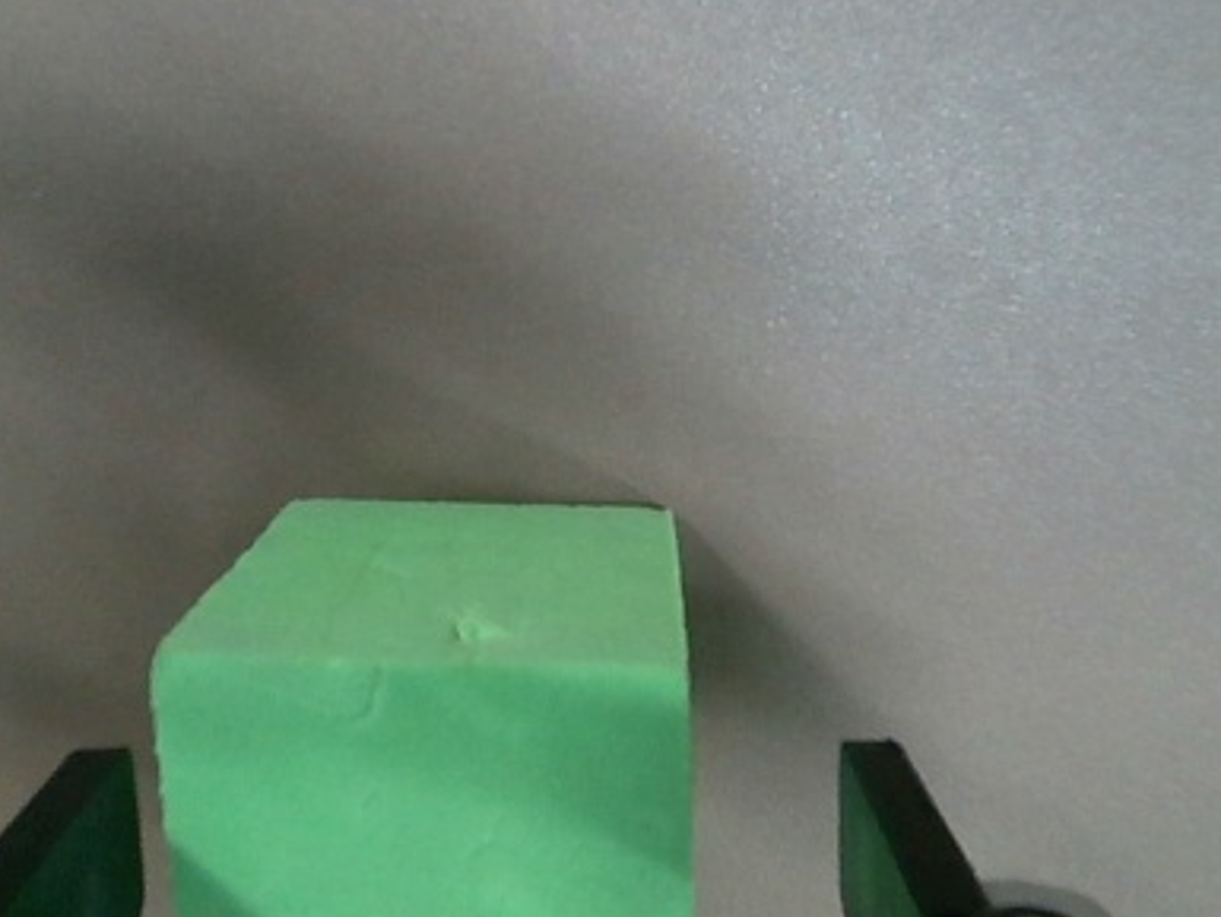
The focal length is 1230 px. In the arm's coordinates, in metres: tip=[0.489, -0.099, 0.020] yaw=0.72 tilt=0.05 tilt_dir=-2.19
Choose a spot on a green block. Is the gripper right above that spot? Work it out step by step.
Green block: pixel (426, 705)
Spot straight below the gripper: (491, 762)
Gap right in the picture ~ -0.004 m
Gap up in the picture ~ 0.023 m
Picture right, in the arm's axes = (cos(yaw), sin(yaw)) = (cos(0.72), sin(0.72)) = (0.752, 0.659)
Picture up, in the arm's axes = (-sin(yaw), cos(yaw)) = (-0.659, 0.752)
Move = gap right * picture right + gap up * picture up = -0.004 * (0.752, 0.659) + 0.023 * (-0.659, 0.752) = (-0.018, 0.015) m
New position = tip + move = (0.489, -0.099) + (-0.018, 0.015) = (0.471, -0.084) m
Length of the move = sqrt((-0.018)**2 + 0.015**2) = 0.023 m
Lined up (within 0.02 m)? 0.023 >= 0.02, so no
